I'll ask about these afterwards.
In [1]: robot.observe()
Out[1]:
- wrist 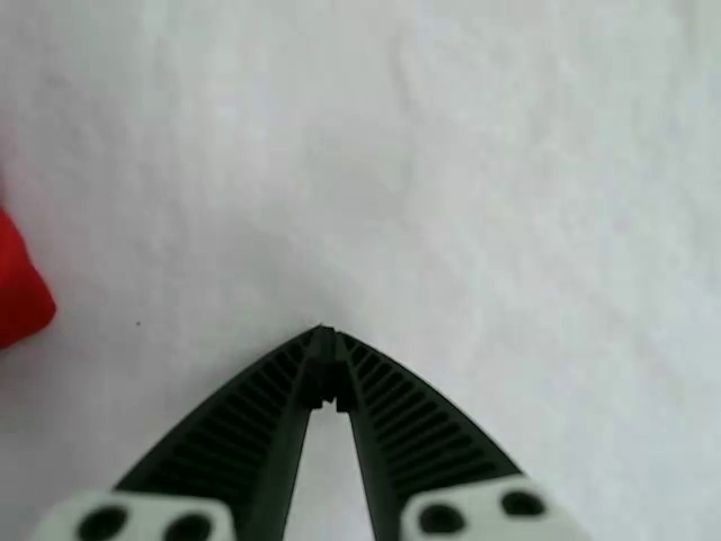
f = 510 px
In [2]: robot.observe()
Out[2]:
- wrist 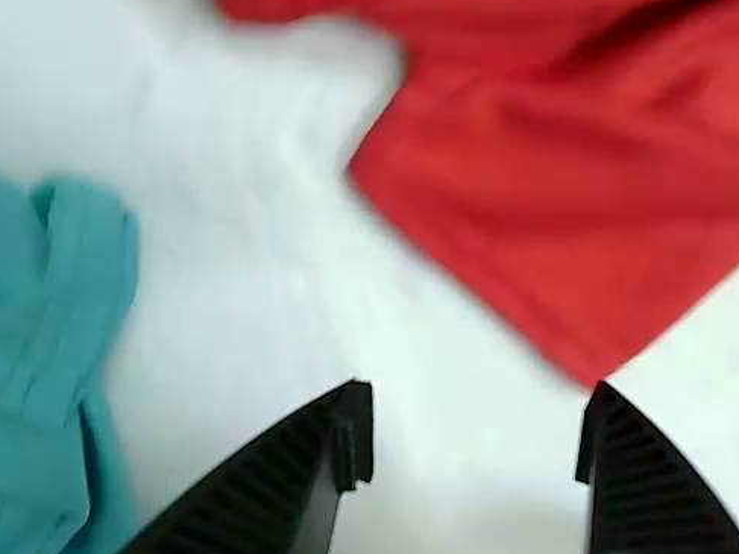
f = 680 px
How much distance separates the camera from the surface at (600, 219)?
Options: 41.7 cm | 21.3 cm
21.3 cm

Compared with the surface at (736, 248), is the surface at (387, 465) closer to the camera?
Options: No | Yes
No

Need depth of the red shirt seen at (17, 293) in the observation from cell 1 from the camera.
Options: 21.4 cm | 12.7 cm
12.7 cm

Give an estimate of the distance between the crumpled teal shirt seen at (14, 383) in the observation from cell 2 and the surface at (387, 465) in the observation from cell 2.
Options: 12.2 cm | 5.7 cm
12.2 cm

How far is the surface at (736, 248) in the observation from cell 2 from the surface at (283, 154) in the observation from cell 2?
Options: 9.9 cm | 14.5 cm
14.5 cm

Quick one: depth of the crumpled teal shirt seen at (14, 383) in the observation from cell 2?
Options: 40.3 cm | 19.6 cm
19.6 cm

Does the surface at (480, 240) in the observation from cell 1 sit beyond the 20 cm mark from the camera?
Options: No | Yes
No

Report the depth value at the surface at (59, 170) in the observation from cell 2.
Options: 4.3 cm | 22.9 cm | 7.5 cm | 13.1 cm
22.9 cm

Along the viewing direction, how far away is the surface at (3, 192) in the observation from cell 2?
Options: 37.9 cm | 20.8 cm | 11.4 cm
20.8 cm

